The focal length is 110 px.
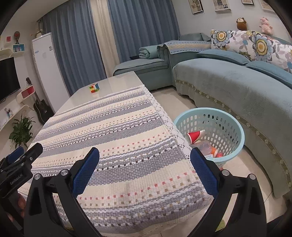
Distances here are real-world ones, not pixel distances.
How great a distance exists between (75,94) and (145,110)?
92.2cm

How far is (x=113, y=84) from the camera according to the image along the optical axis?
0.83 meters

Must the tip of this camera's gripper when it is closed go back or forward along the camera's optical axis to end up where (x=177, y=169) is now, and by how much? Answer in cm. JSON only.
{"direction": "forward", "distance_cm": 4.8}

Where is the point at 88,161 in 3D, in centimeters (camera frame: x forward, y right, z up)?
(8.4, -4.9, -3.7)

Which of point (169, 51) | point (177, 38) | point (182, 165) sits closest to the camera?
point (182, 165)

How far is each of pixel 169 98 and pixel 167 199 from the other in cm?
124.1

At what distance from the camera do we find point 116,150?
10.08 inches

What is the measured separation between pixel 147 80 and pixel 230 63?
101.3cm

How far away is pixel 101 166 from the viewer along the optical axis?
22.0cm

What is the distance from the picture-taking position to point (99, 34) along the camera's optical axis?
1686mm

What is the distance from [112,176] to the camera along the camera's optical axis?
7.68 inches

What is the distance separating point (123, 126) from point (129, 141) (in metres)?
0.07

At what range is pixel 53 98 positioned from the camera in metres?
1.61

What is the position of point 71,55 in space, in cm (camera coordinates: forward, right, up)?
(172.6, -158.2, 134.7)

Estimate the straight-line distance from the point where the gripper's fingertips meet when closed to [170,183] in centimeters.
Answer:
8.5

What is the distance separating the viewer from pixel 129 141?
10.69 inches

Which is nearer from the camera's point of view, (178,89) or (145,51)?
(178,89)

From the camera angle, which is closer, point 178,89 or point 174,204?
point 174,204

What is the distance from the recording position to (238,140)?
0.912 feet

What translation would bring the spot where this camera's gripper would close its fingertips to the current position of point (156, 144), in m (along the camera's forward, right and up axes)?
(0.116, 0.024, -0.022)

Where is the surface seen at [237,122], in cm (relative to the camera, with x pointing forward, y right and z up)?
(31.5, 34.0, -1.7)

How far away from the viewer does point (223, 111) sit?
383mm

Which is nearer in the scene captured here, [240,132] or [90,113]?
[240,132]

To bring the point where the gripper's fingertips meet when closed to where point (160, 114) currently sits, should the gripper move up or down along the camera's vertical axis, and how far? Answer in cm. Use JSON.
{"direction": "up", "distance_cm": 4.8}

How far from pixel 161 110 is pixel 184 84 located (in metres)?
0.89

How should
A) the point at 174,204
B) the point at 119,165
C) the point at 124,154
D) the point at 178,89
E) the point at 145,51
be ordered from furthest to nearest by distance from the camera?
the point at 145,51, the point at 178,89, the point at 124,154, the point at 119,165, the point at 174,204

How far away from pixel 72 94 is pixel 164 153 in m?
2.60
